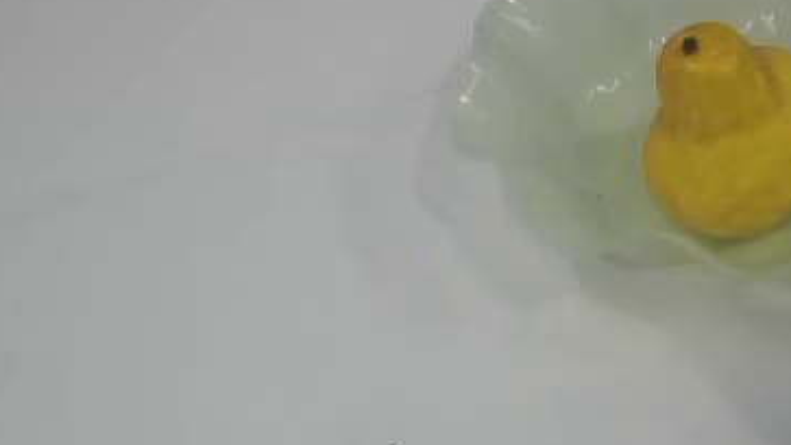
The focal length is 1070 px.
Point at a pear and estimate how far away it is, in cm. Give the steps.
Position in the image: (739, 134)
Endpoints: (727, 240), (761, 46)
Apparent span = sqrt((761 - 727)**2 + (240 - 46)**2) = 197 px
True span ~ 7.0 cm
Distance from the camera = focal length * true span / apparent span = 1070 * 7.0 / 197 = 38.0 cm
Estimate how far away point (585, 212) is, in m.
0.427
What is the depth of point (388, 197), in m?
0.474
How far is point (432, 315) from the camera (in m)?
0.430
